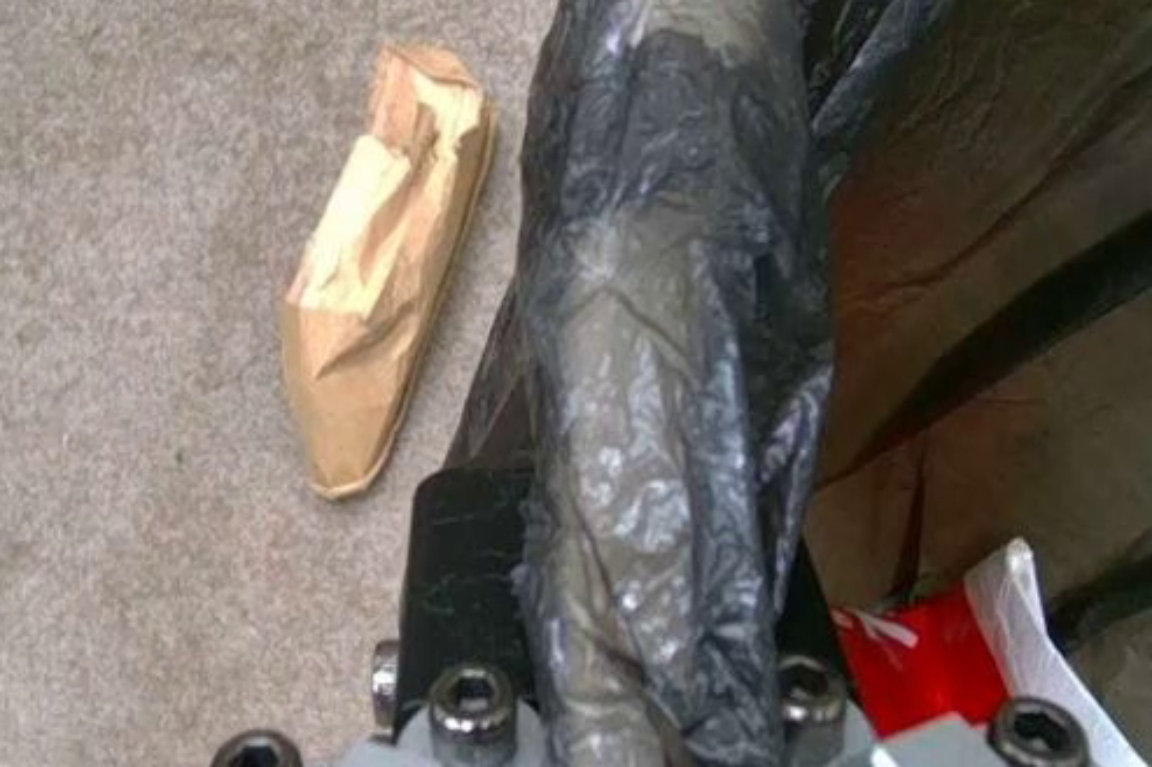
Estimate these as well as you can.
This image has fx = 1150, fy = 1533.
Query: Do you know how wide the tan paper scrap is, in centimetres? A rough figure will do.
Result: 8
